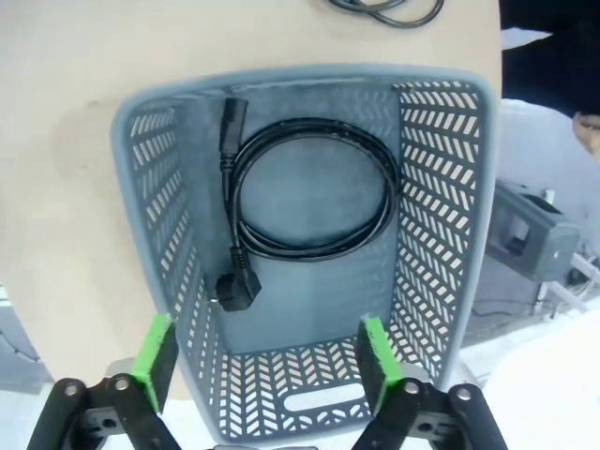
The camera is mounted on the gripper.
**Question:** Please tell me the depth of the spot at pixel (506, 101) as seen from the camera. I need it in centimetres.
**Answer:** Approximately 118 cm.

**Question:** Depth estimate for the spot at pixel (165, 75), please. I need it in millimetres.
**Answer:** Approximately 251 mm.

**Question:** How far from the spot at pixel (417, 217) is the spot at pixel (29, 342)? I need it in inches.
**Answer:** Approximately 75 in.

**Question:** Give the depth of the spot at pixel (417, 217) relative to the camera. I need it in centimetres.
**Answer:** Approximately 30 cm.

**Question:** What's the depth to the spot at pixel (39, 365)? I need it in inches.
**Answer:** Approximately 54 in.

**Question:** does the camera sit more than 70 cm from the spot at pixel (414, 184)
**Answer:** No.

